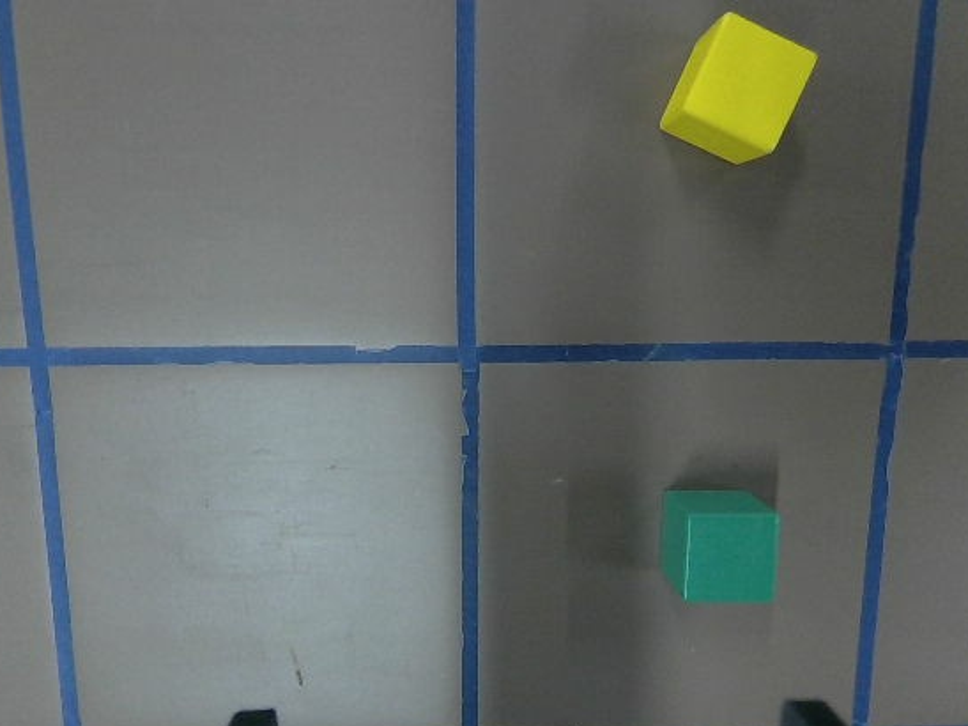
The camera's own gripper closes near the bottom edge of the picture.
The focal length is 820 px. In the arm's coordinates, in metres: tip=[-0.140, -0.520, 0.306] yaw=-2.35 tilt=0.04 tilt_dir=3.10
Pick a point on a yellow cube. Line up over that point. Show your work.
Yellow cube: pixel (740, 89)
Spot straight below the gripper: (472, 453)
Gap right in the image ≈ 0.129 m
Gap up in the image ≈ 0.181 m
Image right, in the arm's axes = (cos(yaw), sin(yaw)) = (cos(-2.35), sin(-2.35)) = (-0.703, -0.711)
Image up, in the arm's axes = (-sin(yaw), cos(yaw)) = (0.711, -0.703)
Move = gap right × image right + gap up × image up = 0.129 × (-0.703, -0.711) + 0.181 × (0.711, -0.703) = (0.038, -0.219) m
Target = tip + move = (-0.140, -0.520) + (0.038, -0.219) = (-0.102, -0.739) m
Length of the move = √(0.038² + (-0.219)²) = 0.222 m
Lined up before moving (within 0.02 m)? 0.222 ≥ 0.02, so no
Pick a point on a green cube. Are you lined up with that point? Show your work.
Green cube: pixel (721, 546)
Spot straight below the gripper: (472, 453)
Gap right in the image ≈ 0.127 m
Gap up in the image ≈ -0.045 m
Image right, in the arm's axes = (cos(yaw), sin(yaw)) = (cos(-2.35), sin(-2.35)) = (-0.703, -0.711)
Image up, in the arm's axes = (-sin(yaw), cos(yaw)) = (0.711, -0.703)
Move = gap right × image right + gap up × image up = 0.127 × (-0.703, -0.711) + (-0.045) × (0.711, -0.703) = (-0.121, -0.059) m
Target = tip + move = (-0.140, -0.520) + (-0.121, -0.059) = (-0.261, -0.579) m
Length of the move = √((-0.121)² + (-0.059)²) = 0.135 m
Lined up (within 0.02 m)? 0.135 ≥ 0.02, so no
